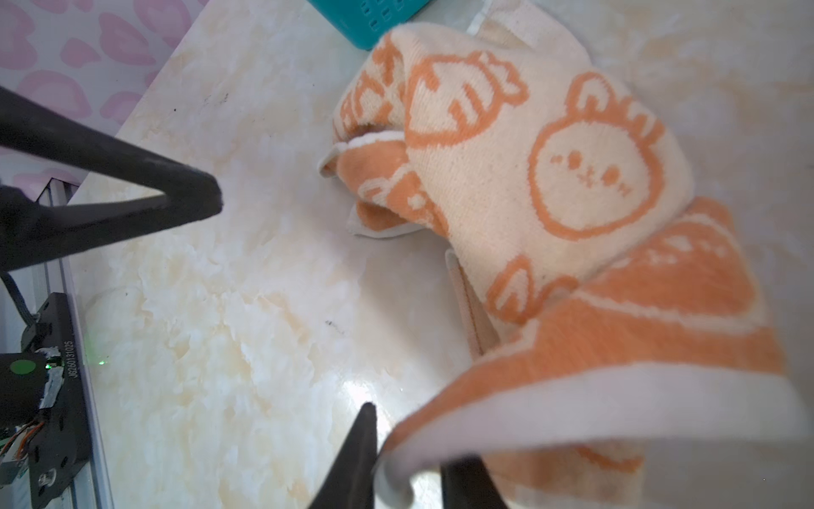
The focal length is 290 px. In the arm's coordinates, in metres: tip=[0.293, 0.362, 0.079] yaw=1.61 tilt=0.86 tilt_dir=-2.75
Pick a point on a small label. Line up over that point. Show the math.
Small label: pixel (70, 356)
Where the gripper would land: (401, 417)
Error right in the picture ≈ -0.391 m
Error up in the picture ≈ 0.021 m
Picture right, in the arm's axes = (cos(yaw), sin(yaw)) = (cos(1.61), sin(1.61)) = (-0.039, 0.999)
Picture up, in the arm's axes = (-sin(yaw), cos(yaw)) = (-0.999, -0.039)
Move = error right · picture right + error up · picture up = -0.391 · (-0.039, 0.999) + 0.021 · (-0.999, -0.039) = (-0.006, -0.391) m
New position = tip + move = (0.293, 0.362) + (-0.006, -0.391) = (0.287, -0.029) m
Length of the move = √((-0.006)² + (-0.391)²) = 0.391 m
Lined up already (within 0.02 m)? 0.391 ≥ 0.02, so no
